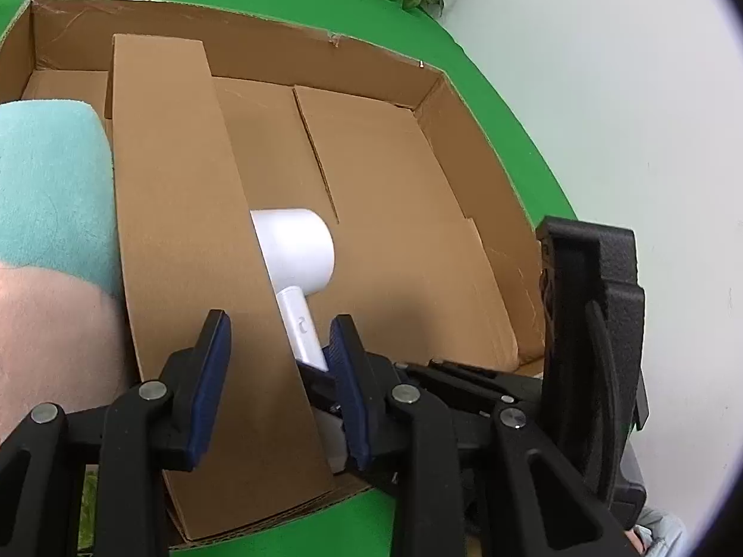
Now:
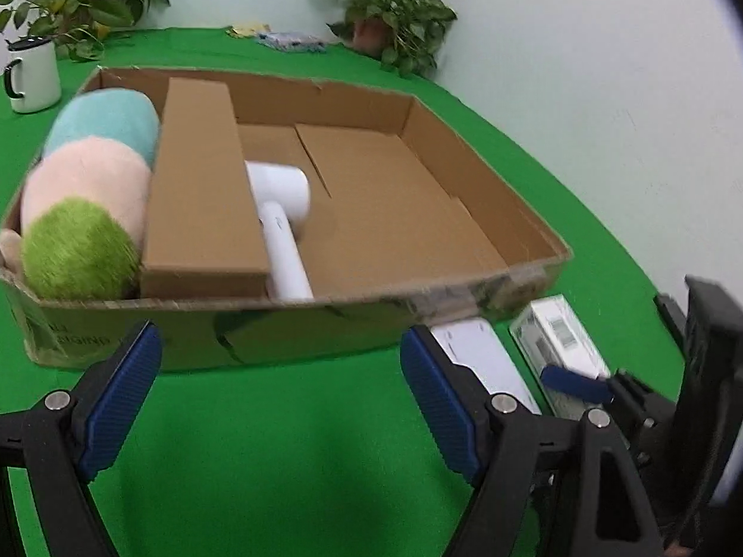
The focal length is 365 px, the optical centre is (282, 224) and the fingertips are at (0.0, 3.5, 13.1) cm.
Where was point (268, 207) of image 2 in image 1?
[287, 299]
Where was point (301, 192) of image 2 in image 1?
[320, 257]
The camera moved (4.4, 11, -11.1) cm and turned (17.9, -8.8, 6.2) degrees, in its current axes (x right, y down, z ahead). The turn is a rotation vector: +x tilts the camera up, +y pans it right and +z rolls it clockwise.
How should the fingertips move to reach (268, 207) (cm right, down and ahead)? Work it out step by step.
Same point in image 1: (287, 299)
Lens distortion: small
Without the rotation = (287, 299) rotated by (-17.9, 8.8, -6.2) degrees = (364, 429)
Shift in y = 429 - 207 = 222 px
Pixels from centre = 429 - 224 = 205 px
Depth = (focal length × move down - pixels from centre × move ahead) / shift = (365 × 11 - 205 × (-11.1)) / 222 = (4015 - (-2275.5)) / 222 = 6290.5 / 222 = 28.3 cm
Right of the camera = (x - centre x) × depth / focal length = (268 - 282) × 28.3 / 365 = -1.1 cm
Down from the camera = (y - centre y) × depth / focal length = (207 - 224) × 28.3 / 365 = -1.3 cm
Offset = (right, down, depth) - fingertips = (-1.1, -1.3, 28.3) - (0.0, 3.5, 13.1) = (-1.1, -4.8, 15.2) cm
Is that point where the fingertips would close? no
